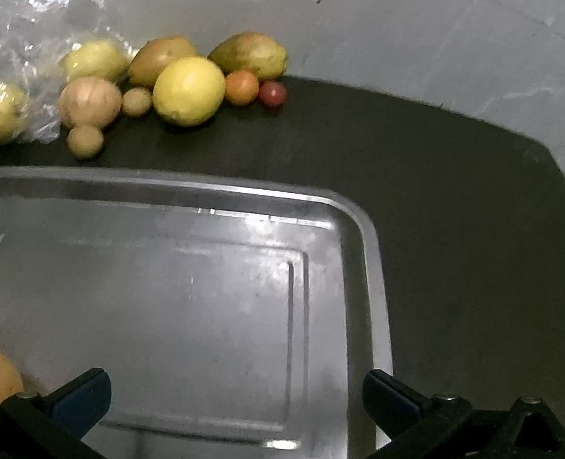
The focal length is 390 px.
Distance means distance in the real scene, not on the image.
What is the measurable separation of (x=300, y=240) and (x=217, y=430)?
0.135m

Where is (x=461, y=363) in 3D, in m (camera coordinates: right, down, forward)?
(0.128, 0.089, 0.238)

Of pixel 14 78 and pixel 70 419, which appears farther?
pixel 14 78

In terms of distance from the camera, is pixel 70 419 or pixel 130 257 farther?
pixel 130 257

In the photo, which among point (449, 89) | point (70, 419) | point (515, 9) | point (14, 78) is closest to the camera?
point (70, 419)

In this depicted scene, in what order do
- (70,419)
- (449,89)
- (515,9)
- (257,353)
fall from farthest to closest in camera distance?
(449,89) > (515,9) > (257,353) > (70,419)

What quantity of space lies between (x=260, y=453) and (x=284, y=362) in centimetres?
5.5

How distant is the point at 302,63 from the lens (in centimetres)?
37.8

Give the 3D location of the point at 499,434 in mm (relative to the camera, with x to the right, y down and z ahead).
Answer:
(49, 42, 65)

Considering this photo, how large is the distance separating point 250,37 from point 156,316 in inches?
10.71

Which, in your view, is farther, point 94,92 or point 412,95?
point 412,95

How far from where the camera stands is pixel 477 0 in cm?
30.3

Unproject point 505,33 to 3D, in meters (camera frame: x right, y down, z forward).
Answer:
(0.242, -0.216, 0.324)

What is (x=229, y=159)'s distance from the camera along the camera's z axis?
301 mm

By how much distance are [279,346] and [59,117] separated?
0.853 feet

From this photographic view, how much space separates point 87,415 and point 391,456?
3.46 inches

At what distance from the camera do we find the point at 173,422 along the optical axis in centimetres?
18.1

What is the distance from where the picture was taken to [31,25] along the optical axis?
0.235 metres

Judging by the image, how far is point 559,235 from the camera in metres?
0.351

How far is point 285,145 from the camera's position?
0.323m

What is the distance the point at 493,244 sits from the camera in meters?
0.312

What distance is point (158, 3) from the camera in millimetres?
318

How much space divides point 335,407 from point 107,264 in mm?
165
